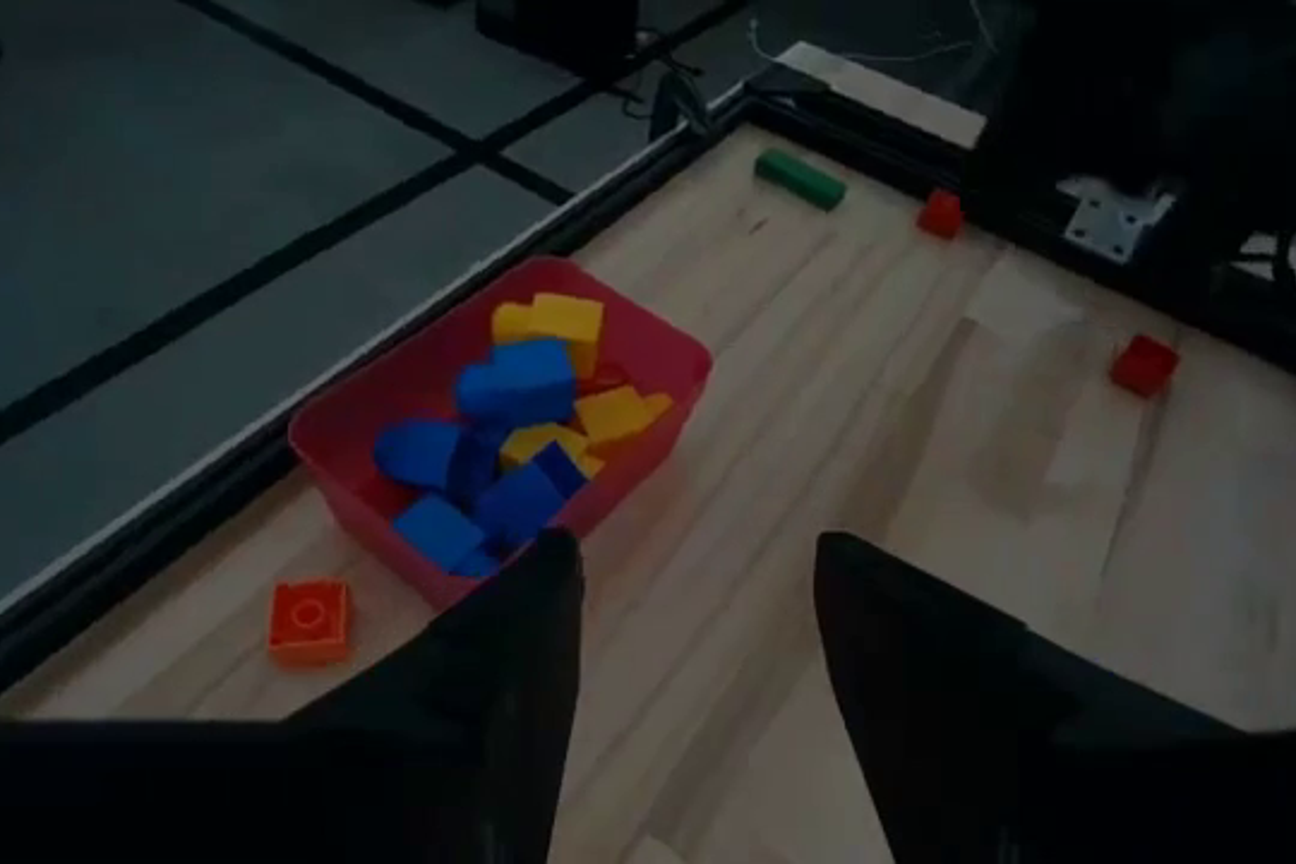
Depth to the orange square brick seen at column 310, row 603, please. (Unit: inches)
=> 13.6 inches
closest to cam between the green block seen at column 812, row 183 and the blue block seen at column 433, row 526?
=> the blue block
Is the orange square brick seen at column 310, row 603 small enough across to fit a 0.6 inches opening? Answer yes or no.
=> no
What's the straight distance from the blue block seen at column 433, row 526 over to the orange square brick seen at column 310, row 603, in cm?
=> 6.2 centimeters
